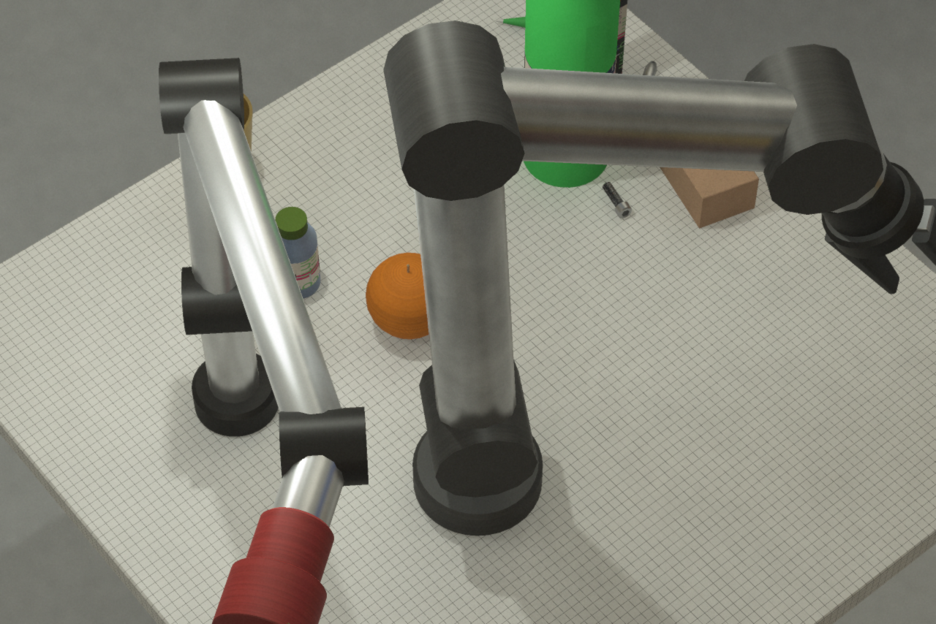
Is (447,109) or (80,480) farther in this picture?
(80,480)

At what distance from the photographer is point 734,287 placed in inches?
90.60

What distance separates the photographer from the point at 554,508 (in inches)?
84.87

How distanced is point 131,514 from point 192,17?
1.354m

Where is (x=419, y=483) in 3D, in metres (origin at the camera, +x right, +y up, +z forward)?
(-0.044, -0.154, 2.133)

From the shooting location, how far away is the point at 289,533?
1.766m

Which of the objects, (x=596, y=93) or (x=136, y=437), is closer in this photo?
(x=596, y=93)

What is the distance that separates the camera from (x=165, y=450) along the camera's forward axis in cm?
219.3

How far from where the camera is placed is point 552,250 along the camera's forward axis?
2.328m

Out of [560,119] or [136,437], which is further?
[136,437]

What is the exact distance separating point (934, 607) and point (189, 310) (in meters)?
1.143

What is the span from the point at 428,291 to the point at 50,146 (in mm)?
1441

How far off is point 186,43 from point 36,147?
26.9 centimetres

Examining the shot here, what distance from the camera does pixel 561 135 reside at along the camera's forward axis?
68.62 inches

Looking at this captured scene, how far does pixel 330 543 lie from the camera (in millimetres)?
1788

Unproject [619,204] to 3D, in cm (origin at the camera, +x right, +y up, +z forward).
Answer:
(14.9, 10.6, 234.3)

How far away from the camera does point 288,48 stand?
3328mm

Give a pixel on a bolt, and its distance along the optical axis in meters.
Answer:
[617, 201], 2.349 meters
